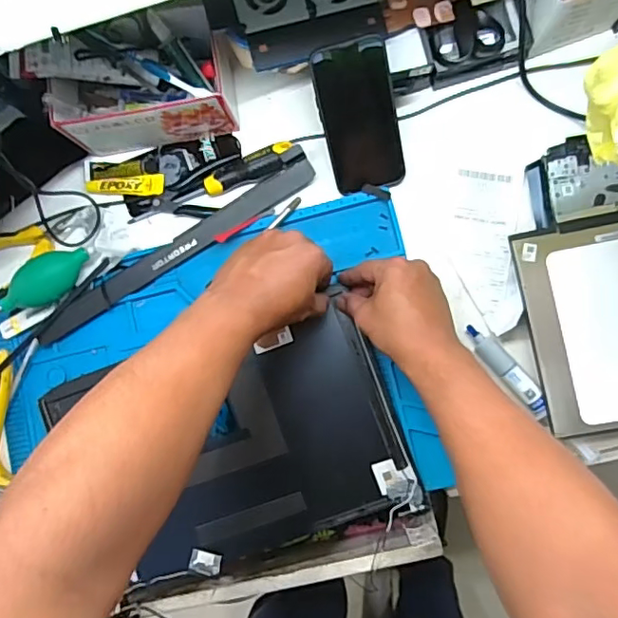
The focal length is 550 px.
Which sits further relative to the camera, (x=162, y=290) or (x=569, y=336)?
(x=162, y=290)

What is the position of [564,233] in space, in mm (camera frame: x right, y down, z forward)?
(252, -75, 552)

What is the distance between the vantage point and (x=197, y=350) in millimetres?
405

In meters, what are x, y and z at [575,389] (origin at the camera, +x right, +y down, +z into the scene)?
(0.260, 0.079, 0.546)

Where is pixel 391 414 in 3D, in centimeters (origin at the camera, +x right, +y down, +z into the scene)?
(8.6, 11.0, 57.8)

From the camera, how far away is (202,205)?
0.616 m

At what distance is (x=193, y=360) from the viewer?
1.301ft

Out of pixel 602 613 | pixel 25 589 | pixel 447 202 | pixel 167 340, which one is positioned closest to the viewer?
pixel 25 589

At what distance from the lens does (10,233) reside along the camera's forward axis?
63.0 centimetres

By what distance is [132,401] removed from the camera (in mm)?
345

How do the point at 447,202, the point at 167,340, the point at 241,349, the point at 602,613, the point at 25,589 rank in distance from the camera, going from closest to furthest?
the point at 25,589 → the point at 602,613 → the point at 167,340 → the point at 241,349 → the point at 447,202

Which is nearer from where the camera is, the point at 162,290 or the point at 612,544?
the point at 612,544

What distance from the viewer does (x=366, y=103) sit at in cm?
56.0

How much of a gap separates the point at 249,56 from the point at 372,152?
0.156 meters

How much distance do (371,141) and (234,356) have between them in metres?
0.285

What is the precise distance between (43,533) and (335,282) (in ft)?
1.260

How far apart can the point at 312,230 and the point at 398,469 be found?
0.881 ft

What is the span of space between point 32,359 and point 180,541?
260 mm

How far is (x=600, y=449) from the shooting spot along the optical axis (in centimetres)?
55.4

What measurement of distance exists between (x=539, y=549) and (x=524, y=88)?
1.561ft

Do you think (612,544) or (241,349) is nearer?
(612,544)

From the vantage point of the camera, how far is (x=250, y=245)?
503 millimetres

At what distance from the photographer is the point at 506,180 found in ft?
1.953
